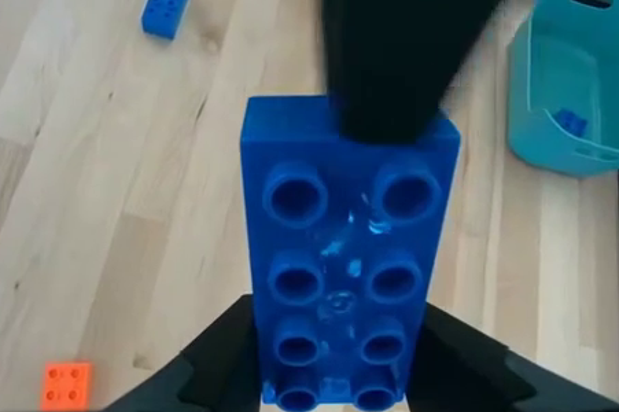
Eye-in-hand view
Work out how much the end effector should move sideways and vertically to point at the orange oblong block at (69, 375).
Answer: Left: 176 millimeters / down: 161 millimeters
How far are the tips of the gripper jaws from the blue block at (346, 198)?
Answer: 48 millimeters
how far ahead of the gripper tips is the orange oblong block at (69, 375) along its axis
Answer: 194 millimeters
